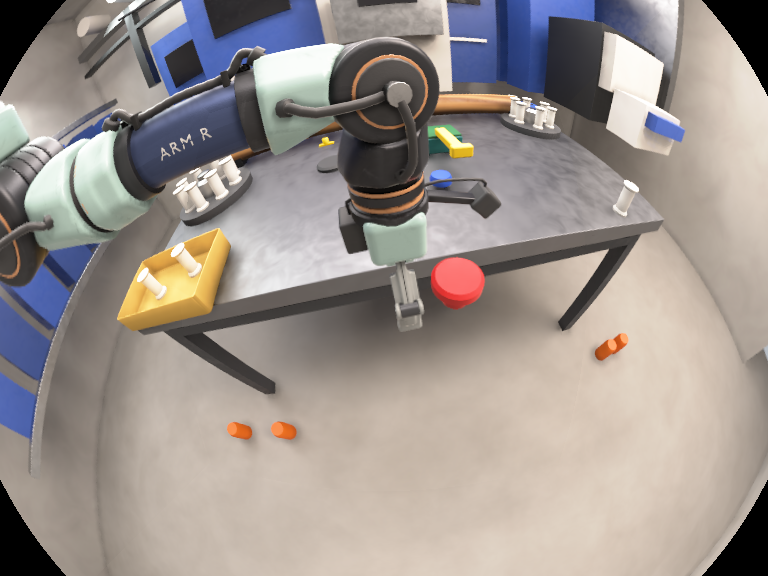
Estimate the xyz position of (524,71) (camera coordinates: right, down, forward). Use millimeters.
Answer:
(1017, -1567, 1204)

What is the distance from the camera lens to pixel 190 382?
1103 mm

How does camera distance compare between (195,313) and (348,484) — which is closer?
(195,313)

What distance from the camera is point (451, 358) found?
1.05 metres

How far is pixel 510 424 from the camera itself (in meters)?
0.84

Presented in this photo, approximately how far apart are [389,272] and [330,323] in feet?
2.79

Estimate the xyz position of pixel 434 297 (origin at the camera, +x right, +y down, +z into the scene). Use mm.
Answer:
(245, 46, 1240)

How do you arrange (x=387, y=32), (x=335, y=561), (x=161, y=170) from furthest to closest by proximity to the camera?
(x=387, y=32) > (x=335, y=561) > (x=161, y=170)

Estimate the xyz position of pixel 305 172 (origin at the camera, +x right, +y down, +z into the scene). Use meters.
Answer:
(-0.240, -0.353, 0.713)

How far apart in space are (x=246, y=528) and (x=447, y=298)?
1.27 metres

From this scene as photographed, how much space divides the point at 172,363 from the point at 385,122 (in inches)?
70.20

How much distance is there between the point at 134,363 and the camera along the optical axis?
120.8cm

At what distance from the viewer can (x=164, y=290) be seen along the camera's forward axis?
0.49 metres

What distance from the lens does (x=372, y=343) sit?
114.0cm

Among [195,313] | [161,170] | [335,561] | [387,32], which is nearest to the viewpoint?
[161,170]

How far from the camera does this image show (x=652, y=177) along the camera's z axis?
1.27 m

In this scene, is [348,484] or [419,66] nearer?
[419,66]

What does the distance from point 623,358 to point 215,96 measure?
1566mm

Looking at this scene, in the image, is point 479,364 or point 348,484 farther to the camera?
point 479,364

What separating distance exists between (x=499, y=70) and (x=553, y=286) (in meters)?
1.84

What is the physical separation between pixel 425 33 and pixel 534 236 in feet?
4.30

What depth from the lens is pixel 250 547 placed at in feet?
1.94

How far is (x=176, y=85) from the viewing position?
3.657 ft
